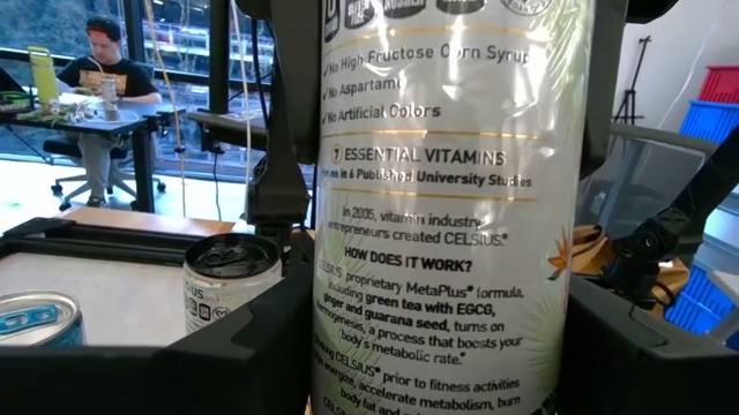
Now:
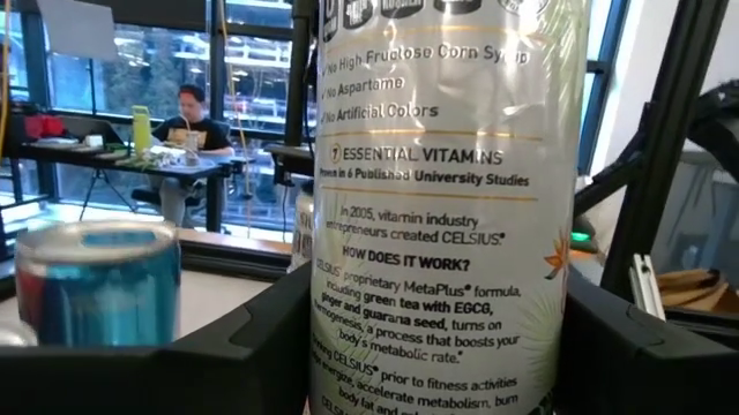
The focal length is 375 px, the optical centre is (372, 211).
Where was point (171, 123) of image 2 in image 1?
[81, 65]
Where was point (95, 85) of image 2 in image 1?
out of view
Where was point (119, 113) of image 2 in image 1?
[11, 46]
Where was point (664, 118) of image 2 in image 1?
hidden
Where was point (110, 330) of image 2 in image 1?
hidden
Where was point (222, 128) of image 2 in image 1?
[144, 71]
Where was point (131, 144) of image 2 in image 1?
[33, 90]
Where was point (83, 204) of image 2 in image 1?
out of view
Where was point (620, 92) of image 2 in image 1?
hidden
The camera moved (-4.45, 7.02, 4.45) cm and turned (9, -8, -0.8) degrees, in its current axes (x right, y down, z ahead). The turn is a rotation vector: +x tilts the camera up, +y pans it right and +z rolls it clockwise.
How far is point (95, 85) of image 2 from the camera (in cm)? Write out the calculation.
In image 1: out of view, so can't triangulate
Estimated depth ≈ 303.0 cm
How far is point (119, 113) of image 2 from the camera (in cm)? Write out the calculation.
In image 1: (11, 46)
Lens distortion: small
Without the rotation = (11, 46) rotated by (-9, 8, 0.8) degrees = (116, 122)
Disparity in y = 122 - 113 = 9 px, too small to triangulate
Estimated depth ≈ 309.5 cm
